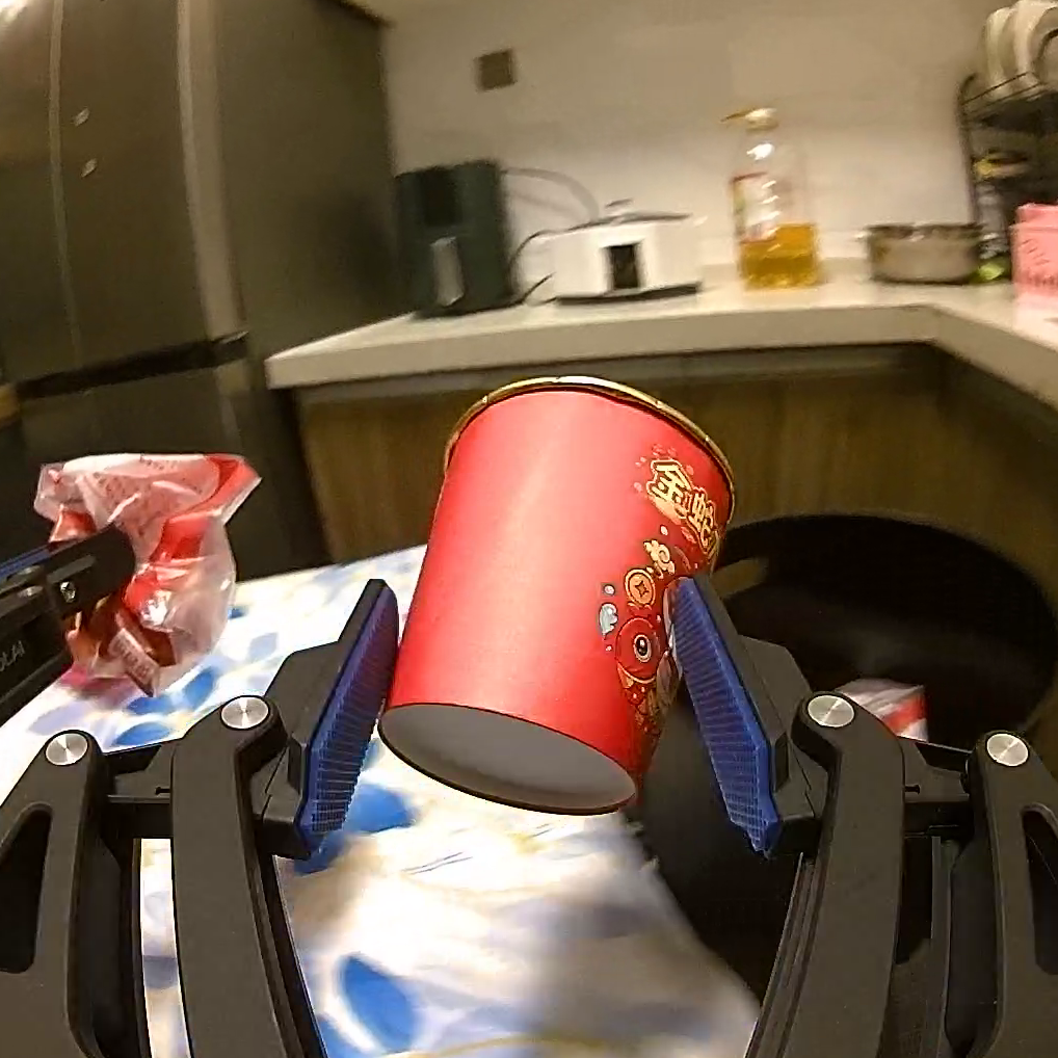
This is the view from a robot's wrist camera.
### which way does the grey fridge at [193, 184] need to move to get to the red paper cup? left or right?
Right.

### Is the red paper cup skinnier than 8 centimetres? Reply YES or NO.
YES.

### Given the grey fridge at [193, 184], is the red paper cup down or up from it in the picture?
Down.

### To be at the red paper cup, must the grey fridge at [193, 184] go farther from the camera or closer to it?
Closer.

